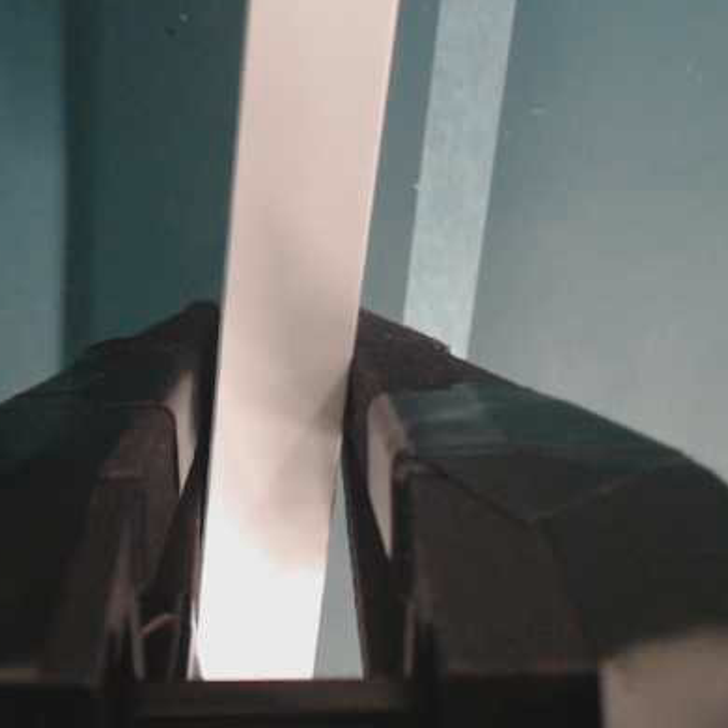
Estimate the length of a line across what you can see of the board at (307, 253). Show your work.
Physical span ~ 1.5 cm
Edge pixels: (228, 244), (365, 261)
Span in the image = sqrt((365 - 228)**2 + (261 - 244)**2) = 138 px
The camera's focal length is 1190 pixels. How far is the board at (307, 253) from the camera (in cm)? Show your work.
Depth = focal length * physical span / span in the image = 1190 * 1.5 / 138 = 12.9 cm
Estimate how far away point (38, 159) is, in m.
0.200
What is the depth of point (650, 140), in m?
0.199
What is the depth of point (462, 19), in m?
0.192
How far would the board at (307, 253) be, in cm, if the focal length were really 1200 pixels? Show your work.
Depth = focal length * physical span / span in the image = 1200 * 1.5 / 138 = 13.0 cm
